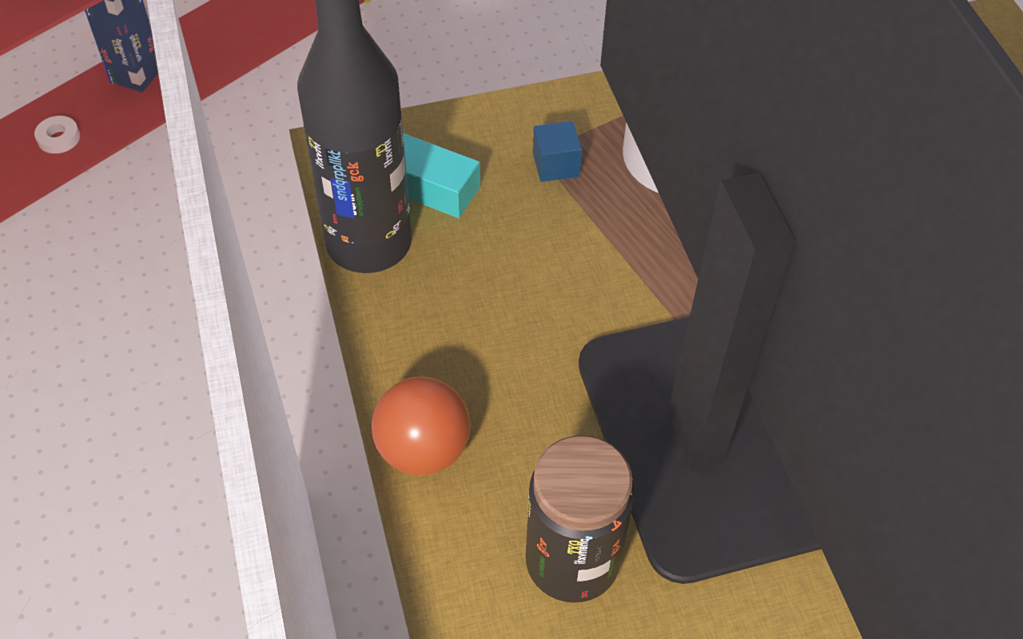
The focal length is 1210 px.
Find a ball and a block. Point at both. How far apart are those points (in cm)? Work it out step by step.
Ball: pixel (420, 426), depth ≈ 87.5 cm
Block: pixel (439, 176), depth ≈ 105.8 cm
Gap across the image ≈ 20.2 cm
Depth gap = 105.8 - 87.5 = 18.3 cm
Distance = √(gap across the image² + depth gap²) = √(20.2² + 18.3²) = 27.3 cm
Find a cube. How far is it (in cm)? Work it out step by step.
Pixel: (556, 151)
Opposite edges: (553, 123), (560, 179)
Size in the image = √((560 - 553)² + (179 - 123)²) = 56 px
Actual size ≈ 5.1 cm
Distance = focal length × actual size / size in the image = 1210 × 5.1 / 56 = 110.2 cm
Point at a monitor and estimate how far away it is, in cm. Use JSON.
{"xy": [829, 303], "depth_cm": 68.1}
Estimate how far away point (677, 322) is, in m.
1.002
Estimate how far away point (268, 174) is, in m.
2.080
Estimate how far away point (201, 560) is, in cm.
166.9
